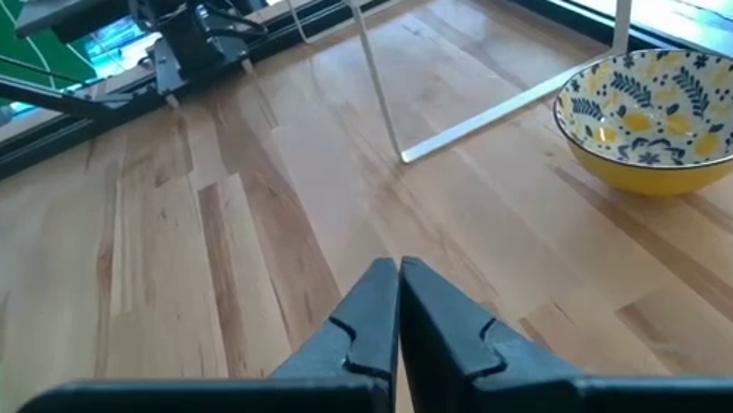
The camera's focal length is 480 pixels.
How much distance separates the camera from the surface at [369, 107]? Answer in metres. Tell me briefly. Looks like 0.485 metres.
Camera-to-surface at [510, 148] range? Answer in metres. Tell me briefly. Roughly 0.387 metres.
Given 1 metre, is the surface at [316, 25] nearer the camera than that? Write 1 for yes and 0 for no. 1
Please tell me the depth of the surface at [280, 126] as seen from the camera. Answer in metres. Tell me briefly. Depth: 0.507 metres.
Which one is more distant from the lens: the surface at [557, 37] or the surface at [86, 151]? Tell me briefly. The surface at [86, 151] is the farther one.
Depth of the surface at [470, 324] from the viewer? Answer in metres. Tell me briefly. 0.074 metres from the camera.
